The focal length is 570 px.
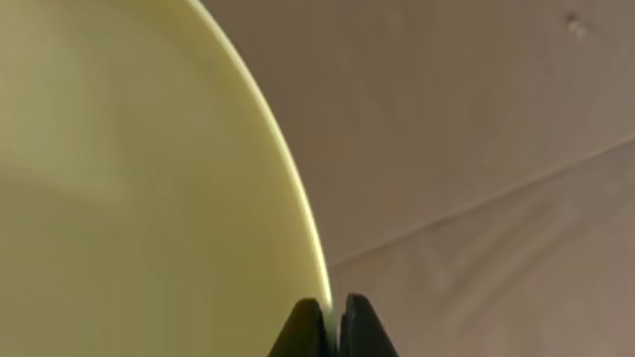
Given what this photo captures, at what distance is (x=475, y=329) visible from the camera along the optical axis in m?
0.583

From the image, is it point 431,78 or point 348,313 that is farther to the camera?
point 431,78

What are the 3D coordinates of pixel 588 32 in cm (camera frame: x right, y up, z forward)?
(23.3, 12.5, 48.0)

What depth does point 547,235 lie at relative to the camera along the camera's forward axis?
0.535 metres

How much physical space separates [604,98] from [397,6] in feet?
0.662

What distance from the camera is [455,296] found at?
0.582 metres

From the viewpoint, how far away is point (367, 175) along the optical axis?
589 millimetres

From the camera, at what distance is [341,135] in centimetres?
58.9

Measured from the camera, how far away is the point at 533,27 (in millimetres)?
495

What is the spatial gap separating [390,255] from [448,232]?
0.066 metres

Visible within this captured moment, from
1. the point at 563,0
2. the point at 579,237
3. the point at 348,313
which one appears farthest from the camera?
the point at 579,237

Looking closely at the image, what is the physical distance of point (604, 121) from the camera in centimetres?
49.4

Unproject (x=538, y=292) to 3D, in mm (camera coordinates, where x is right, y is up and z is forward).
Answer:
(211, -108, 551)

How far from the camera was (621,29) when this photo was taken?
18.53 inches

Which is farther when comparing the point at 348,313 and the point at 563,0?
the point at 563,0

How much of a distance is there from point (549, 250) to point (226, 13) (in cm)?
40.3

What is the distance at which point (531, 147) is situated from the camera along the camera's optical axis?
521 millimetres

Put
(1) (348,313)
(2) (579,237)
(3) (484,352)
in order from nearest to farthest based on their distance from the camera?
(1) (348,313), (2) (579,237), (3) (484,352)

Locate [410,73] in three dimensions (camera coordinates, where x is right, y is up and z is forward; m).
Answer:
(0.090, 0.102, 0.547)

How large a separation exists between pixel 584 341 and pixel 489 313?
3.48 inches

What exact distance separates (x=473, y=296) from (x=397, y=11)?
0.289m

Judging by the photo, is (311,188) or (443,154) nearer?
(443,154)

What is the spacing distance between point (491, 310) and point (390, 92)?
0.235 meters
